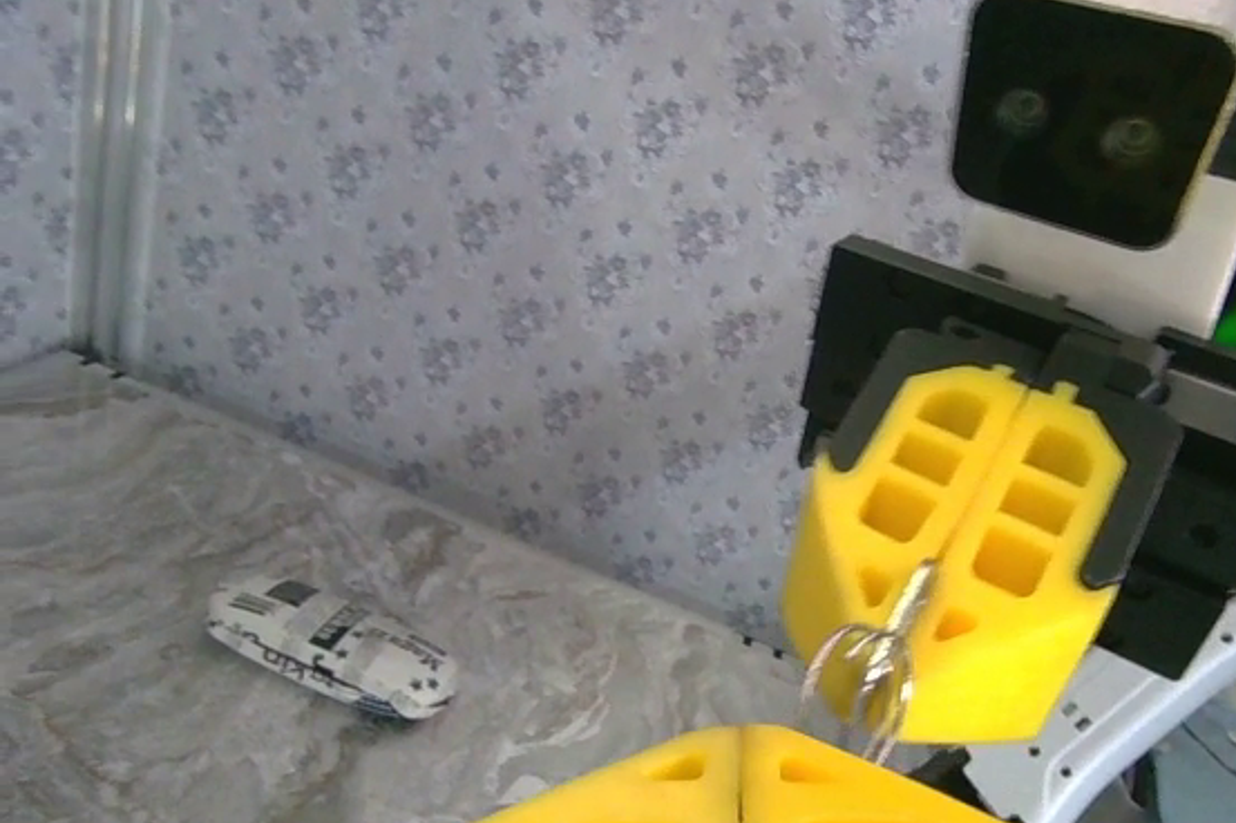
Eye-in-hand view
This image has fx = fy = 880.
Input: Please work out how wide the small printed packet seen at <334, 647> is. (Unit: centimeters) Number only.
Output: 5.9
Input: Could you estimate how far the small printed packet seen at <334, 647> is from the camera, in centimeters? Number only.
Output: 53.9
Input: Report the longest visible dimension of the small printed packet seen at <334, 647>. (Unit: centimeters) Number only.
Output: 16.1
